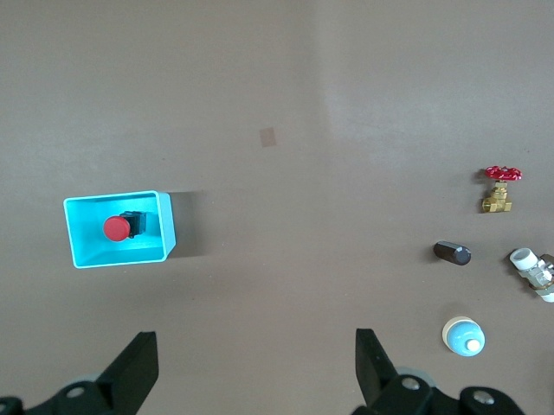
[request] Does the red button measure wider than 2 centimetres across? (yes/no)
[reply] Yes.
